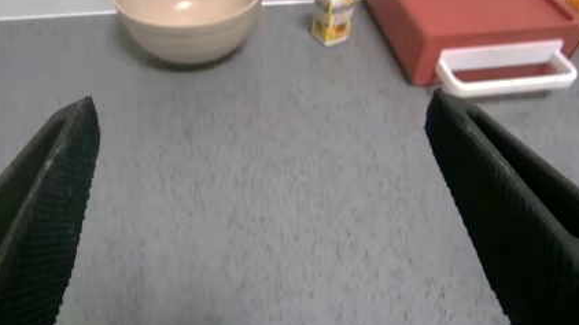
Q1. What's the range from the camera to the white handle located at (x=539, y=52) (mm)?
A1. 529 mm

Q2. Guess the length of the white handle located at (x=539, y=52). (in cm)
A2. 15.8 cm

